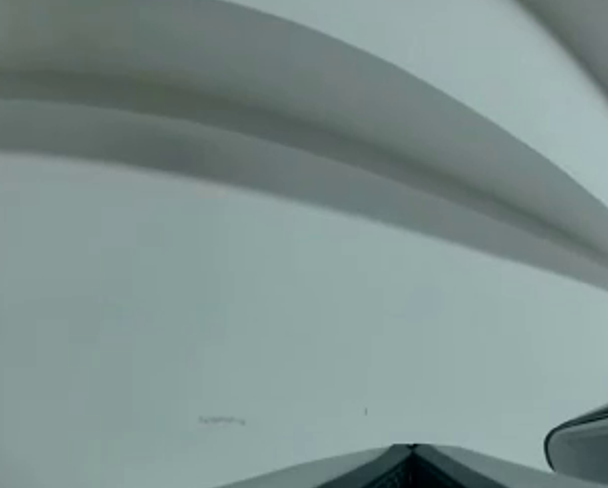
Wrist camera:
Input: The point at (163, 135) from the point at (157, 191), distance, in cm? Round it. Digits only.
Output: 9
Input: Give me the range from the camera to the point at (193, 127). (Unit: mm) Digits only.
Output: 455
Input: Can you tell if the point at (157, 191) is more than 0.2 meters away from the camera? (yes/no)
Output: yes
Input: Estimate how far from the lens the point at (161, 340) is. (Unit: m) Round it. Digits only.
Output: 0.34
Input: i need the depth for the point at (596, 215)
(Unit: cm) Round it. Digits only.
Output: 56
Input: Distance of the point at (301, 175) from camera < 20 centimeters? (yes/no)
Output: no
